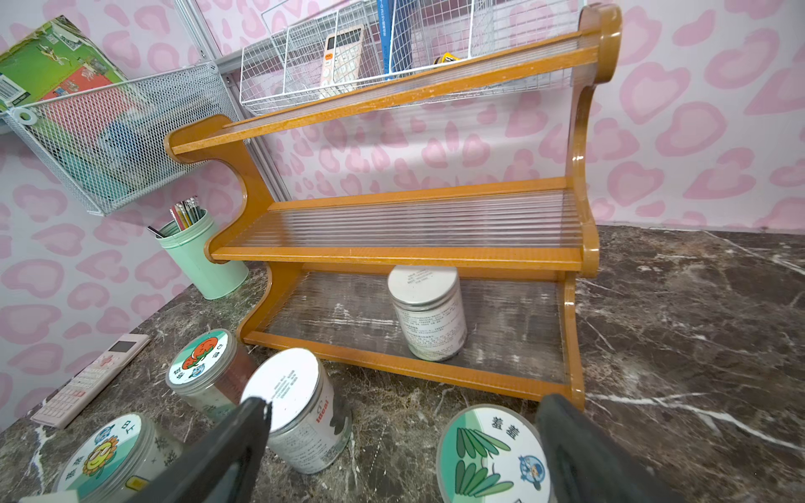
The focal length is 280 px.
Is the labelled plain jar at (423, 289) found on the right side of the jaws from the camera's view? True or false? True
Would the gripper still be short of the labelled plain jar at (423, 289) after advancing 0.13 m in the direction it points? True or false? True
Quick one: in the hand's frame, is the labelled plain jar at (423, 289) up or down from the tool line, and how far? 0.090 m down
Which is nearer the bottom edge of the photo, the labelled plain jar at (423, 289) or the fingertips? The fingertips
